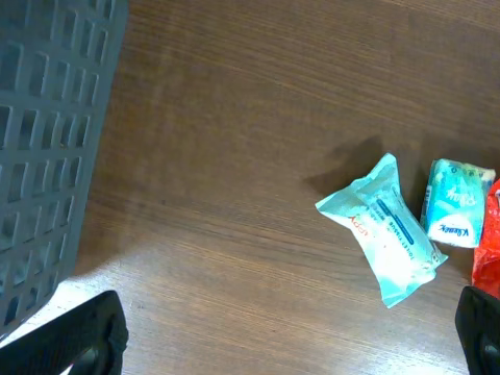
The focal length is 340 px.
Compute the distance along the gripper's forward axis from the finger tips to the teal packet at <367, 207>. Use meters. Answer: 0.192 meters
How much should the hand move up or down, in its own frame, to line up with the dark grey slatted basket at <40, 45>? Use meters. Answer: Up: 0.060 meters
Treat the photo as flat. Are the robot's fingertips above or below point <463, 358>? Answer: Above
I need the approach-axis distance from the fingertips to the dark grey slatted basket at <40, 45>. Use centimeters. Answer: 15.9 centimeters
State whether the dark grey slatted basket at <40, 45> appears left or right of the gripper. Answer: Left
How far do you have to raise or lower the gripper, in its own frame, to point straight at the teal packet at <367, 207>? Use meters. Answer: Down: 0.076 meters
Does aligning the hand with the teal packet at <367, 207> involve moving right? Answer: Yep
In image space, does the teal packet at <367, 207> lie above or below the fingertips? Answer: Above
